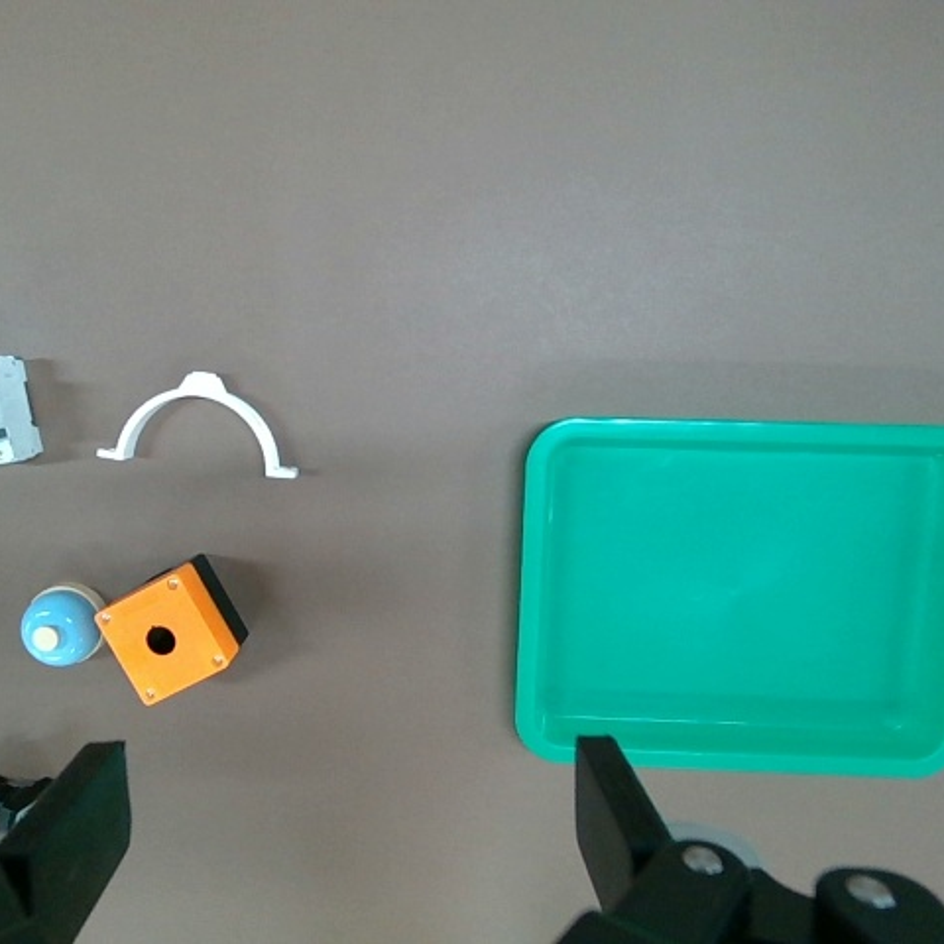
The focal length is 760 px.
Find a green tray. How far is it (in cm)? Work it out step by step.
Position in the image: (754, 594)
Edge pixels: (750, 770), (763, 424)
Size in pixels = sqrt((763 - 750)^2 + (770 - 424)^2) = 346 px
Physical size: about 25.9 cm
Depth = focal length * physical size / size in pixels = 760 * 25.9 / 346 = 56.9 cm
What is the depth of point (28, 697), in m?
0.622
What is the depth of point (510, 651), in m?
0.591
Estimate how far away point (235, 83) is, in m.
0.540
